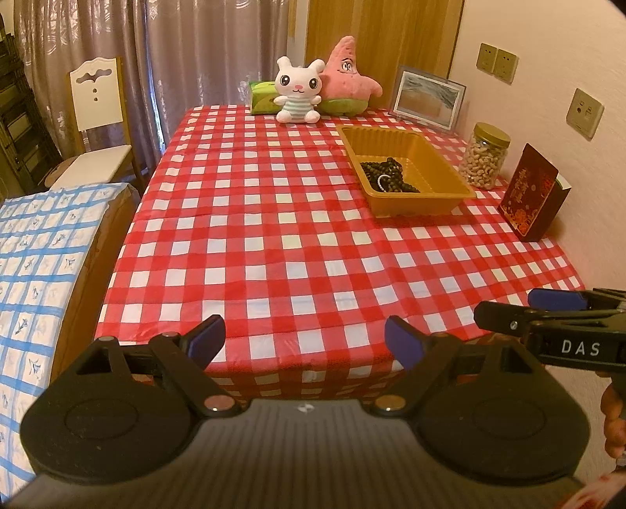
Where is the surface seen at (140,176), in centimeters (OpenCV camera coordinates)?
(-98.0, -42.6, 150.2)

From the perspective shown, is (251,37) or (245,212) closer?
(245,212)

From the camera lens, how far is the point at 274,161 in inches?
22.71

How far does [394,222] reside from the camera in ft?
1.528

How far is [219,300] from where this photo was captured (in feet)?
1.110

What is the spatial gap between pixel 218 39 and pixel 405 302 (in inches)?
64.33

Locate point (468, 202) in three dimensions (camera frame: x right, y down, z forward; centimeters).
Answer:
(33.9, -9.4, 53.3)

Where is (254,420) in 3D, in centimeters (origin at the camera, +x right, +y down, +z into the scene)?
(-1.1, 3.7, 5.4)

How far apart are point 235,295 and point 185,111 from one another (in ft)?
5.259

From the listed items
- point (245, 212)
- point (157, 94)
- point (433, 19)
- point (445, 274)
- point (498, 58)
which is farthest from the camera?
point (157, 94)

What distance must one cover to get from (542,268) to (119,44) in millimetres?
2027

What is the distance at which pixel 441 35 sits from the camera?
0.676 m

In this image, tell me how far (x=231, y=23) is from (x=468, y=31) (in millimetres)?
1213

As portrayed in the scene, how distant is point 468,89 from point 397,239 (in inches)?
26.25

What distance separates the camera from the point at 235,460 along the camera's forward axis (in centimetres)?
4.2

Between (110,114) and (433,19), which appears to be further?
(110,114)

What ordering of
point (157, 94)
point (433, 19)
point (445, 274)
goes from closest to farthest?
point (445, 274) → point (433, 19) → point (157, 94)

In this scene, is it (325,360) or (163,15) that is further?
(163,15)

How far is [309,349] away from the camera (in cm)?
30.3

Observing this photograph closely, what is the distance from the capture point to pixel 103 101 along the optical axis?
1.112 metres

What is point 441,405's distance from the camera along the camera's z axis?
55 millimetres

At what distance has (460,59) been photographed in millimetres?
702

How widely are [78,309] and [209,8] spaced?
5.036ft
